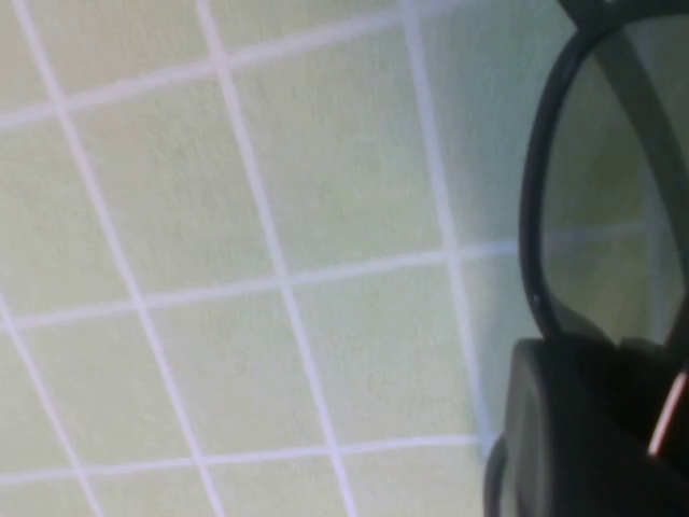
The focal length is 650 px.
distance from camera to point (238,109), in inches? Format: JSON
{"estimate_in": 5.4}

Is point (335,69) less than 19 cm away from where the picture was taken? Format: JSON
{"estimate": true}

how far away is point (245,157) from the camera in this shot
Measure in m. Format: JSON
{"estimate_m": 0.142}

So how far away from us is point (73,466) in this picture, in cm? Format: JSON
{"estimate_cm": 19.2}

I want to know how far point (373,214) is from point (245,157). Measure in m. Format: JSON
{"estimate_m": 0.030}

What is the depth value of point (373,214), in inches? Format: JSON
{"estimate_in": 5.6}

